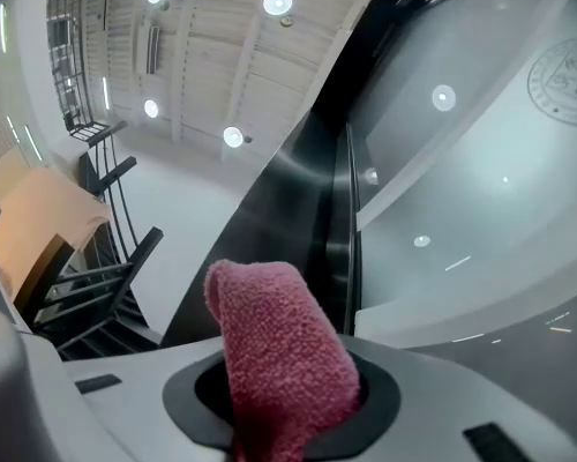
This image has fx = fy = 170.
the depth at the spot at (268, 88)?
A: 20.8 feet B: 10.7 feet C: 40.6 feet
B

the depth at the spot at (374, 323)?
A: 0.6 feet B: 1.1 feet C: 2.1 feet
A

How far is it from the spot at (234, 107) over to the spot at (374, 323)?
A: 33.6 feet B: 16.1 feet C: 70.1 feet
B

